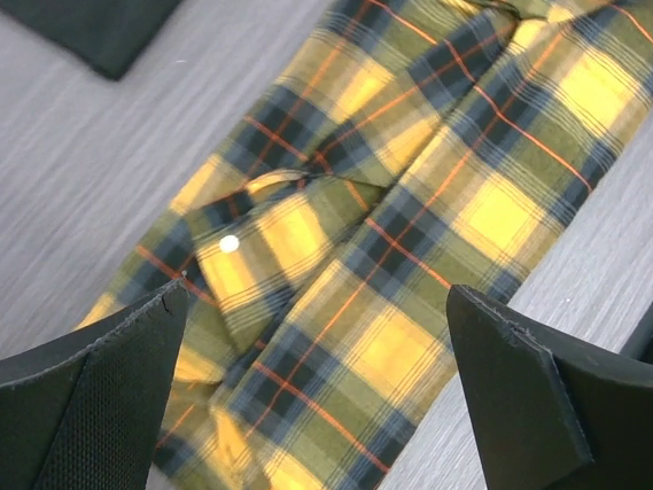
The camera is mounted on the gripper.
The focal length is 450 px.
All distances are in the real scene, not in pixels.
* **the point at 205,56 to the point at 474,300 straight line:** 34.0 cm
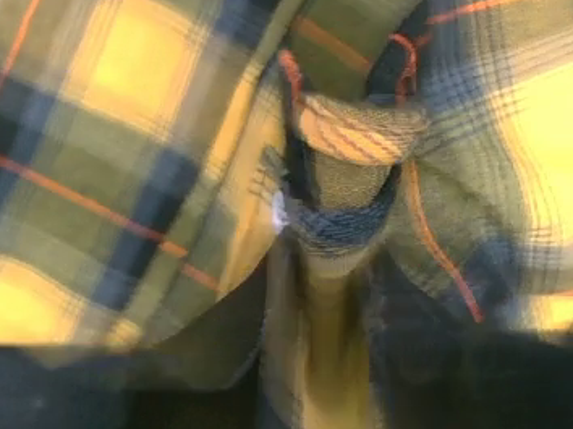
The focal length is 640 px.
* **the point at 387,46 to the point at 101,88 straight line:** 12.3 cm
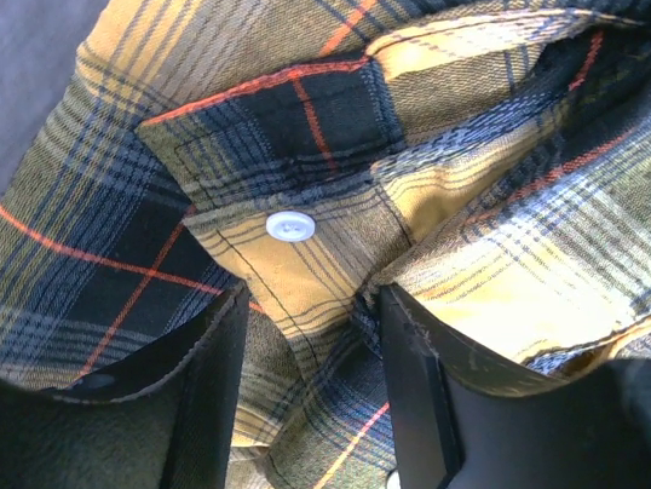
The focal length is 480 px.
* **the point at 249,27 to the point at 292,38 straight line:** 0.8 cm
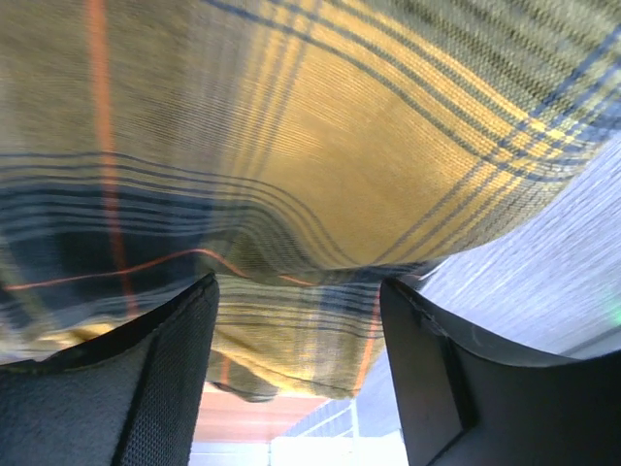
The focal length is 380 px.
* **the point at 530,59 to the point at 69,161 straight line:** 10.7 cm
